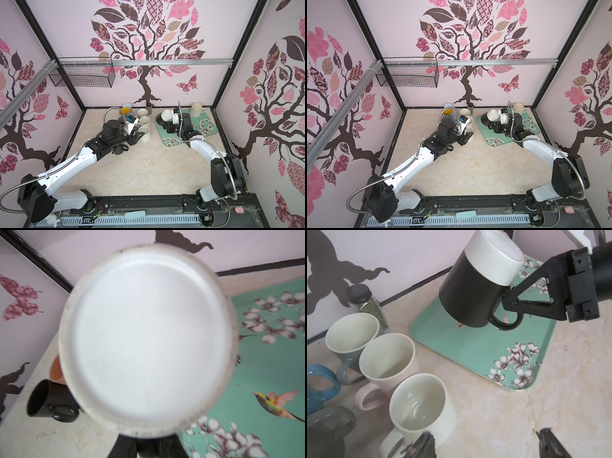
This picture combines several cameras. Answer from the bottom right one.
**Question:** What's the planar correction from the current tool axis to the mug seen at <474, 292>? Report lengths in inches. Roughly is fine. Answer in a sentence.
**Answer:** Adjust 0 inches left and 1 inch up.

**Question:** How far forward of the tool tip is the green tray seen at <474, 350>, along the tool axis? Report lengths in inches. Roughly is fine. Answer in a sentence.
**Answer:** It's 12 inches.

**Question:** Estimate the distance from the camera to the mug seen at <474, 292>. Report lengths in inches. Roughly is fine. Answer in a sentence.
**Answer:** It's 9 inches away.

